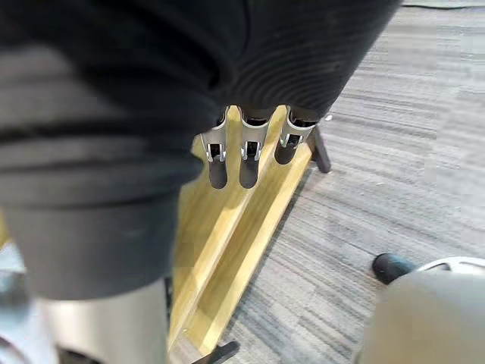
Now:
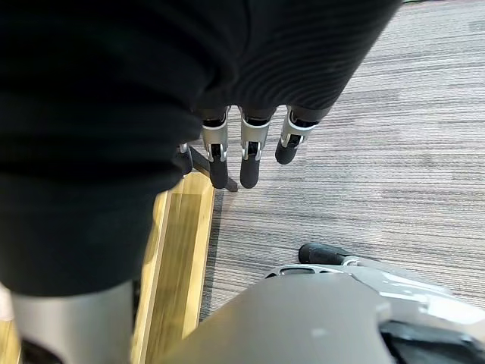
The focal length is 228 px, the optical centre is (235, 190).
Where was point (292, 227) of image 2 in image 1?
[378, 231]
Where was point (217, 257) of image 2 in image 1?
[283, 231]
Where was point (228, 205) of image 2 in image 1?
[312, 185]
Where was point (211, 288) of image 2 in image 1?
[267, 257]
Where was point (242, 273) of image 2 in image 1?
[303, 255]
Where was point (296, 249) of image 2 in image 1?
[373, 255]
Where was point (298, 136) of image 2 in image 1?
on the gripper
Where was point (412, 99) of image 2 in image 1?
out of view
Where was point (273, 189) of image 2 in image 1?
[371, 184]
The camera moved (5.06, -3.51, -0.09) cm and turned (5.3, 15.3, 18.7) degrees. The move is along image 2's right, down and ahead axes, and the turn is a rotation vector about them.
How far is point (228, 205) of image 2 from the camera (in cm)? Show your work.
Same point in image 1: (312, 185)
Lens distortion: small
Corrected for the turn = (312, 185) rotated by (-5.3, -15.3, -18.7) degrees = (247, 192)
Parallax in x = 247 - 228 = 19 px
Pixels from centre = 247 - 235 = 12 px
Depth = (focal length * move right - pixels from centre * move ahead) / parallax = (228 * 5.06 - 12 * (-0.09)) / 19 = (1153.68 - (-1.08)) / 19 = 1154.76 / 19 = 60.8 cm
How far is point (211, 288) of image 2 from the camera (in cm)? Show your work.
Same point in image 1: (267, 257)
Lens distortion: small
Corrected for the turn = (267, 257) rotated by (-5.3, -15.3, -18.7) degrees = (231, 275)
Parallax in x = 231 - 211 = 20 px
Pixels from centre = 231 - 235 = -4 px
Depth = (focal length * move right - pixels from centre * move ahead) / parallax = (228 * 5.06 - (-4) * (-0.09)) / 20 = (1153.68 - 0.36) / 20 = 1153.32 / 20 = 57.7 cm
